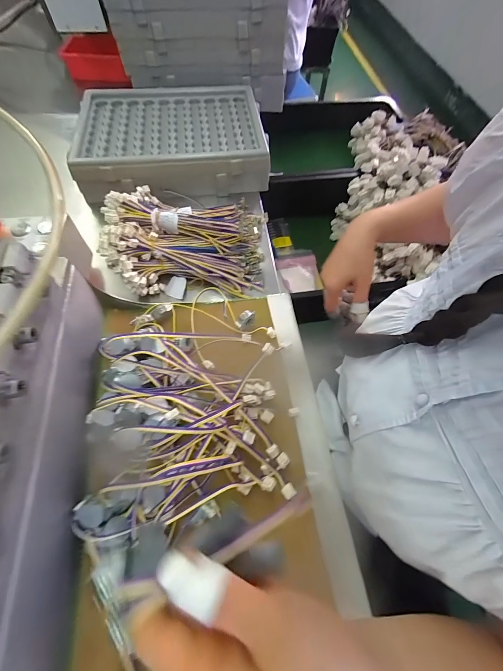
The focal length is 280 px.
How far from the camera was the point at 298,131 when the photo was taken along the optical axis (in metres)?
1.116

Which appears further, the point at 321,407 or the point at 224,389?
the point at 321,407

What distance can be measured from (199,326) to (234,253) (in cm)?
17.4

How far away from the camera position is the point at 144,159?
1.829ft

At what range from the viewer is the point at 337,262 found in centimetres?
38.6

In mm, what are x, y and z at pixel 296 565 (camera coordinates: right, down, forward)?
(25, 127, 156)

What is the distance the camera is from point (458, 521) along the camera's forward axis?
186mm

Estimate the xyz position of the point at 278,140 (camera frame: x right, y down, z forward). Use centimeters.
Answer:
(10.5, -76.3, 110.3)

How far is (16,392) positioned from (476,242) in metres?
0.362

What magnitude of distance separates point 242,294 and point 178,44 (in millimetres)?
665

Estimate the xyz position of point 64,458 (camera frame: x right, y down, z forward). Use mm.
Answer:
(-190, 126, 287)

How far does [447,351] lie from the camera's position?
0.208 m

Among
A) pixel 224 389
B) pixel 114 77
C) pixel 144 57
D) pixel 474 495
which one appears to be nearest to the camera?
pixel 474 495

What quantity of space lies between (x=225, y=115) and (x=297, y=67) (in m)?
0.730

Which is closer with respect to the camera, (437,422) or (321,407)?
(437,422)

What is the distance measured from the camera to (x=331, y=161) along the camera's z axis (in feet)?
3.633

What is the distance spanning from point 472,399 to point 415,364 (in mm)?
52

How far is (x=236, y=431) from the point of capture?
319 millimetres

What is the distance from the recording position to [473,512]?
0.592 feet

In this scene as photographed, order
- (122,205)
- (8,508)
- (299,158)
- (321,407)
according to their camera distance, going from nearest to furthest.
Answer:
(8,508) < (321,407) < (122,205) < (299,158)

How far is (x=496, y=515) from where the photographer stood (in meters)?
0.170

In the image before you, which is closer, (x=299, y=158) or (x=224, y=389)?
(x=224, y=389)

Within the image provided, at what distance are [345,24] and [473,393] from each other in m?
2.337
